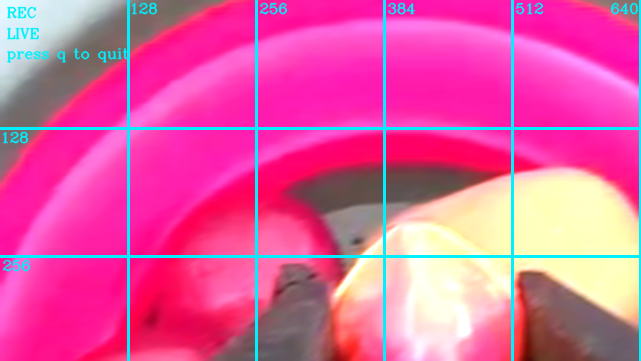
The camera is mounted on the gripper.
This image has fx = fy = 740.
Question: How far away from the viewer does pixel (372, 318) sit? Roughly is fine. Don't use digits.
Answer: ninety-nine millimetres

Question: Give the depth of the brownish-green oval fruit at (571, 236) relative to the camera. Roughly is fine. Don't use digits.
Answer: one hundred fifty-four millimetres

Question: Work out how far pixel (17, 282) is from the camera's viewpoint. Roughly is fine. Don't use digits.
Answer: one hundred forty-eight millimetres

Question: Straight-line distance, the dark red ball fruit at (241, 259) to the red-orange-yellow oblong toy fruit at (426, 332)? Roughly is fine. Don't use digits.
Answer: seventy-two millimetres

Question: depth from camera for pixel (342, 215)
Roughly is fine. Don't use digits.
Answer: one hundred ninety millimetres

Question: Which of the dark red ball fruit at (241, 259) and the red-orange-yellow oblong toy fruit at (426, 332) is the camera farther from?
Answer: the dark red ball fruit

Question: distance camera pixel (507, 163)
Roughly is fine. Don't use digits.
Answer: one hundred eighty-two millimetres

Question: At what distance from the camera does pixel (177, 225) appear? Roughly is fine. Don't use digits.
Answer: one hundred seventy-one millimetres

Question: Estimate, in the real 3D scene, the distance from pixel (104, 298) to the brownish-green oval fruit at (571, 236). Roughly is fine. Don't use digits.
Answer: one hundred millimetres

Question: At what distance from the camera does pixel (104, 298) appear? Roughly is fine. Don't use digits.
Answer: one hundred sixty millimetres

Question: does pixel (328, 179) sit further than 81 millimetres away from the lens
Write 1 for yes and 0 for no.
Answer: 1

